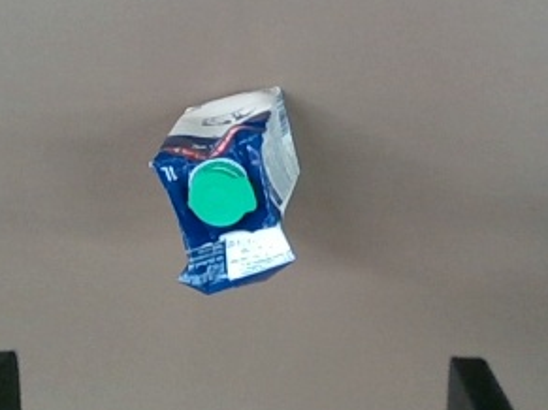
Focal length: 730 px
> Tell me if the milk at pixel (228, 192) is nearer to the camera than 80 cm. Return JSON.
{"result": true}
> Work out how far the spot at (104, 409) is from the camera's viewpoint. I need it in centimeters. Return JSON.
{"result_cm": 62.8}
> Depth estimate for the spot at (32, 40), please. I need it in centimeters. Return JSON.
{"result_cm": 54.8}
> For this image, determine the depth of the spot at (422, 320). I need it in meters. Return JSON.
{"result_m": 0.591}
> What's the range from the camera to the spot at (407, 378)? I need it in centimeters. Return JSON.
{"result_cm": 60.5}
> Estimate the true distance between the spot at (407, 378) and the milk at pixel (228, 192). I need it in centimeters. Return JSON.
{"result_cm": 30.8}
